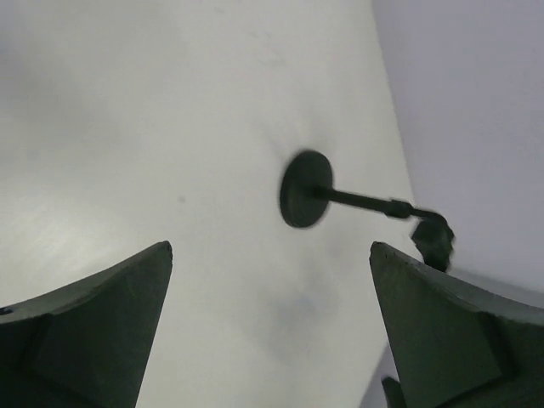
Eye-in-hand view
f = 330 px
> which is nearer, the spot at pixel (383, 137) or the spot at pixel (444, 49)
The spot at pixel (444, 49).
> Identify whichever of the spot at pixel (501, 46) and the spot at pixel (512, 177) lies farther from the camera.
The spot at pixel (512, 177).
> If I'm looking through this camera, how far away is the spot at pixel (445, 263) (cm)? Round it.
34 cm.
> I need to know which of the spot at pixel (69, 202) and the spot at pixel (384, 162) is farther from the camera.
The spot at pixel (384, 162).
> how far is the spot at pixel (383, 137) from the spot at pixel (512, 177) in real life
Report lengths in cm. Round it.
26 cm.
